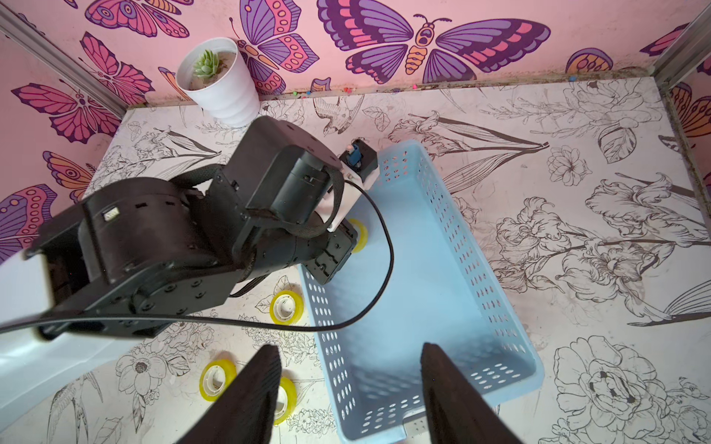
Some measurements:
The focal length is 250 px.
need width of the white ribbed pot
Roughly 11.4 centimetres
